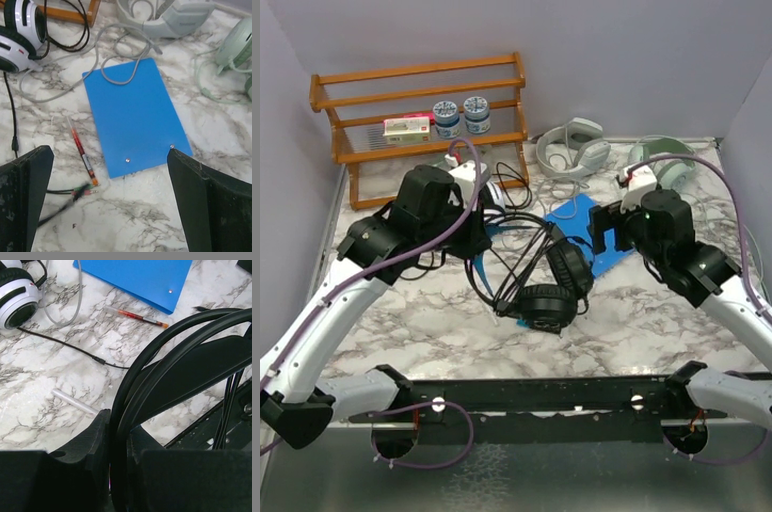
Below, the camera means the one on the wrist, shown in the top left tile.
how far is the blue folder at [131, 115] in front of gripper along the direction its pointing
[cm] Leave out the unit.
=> 19.9
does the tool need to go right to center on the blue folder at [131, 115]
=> yes
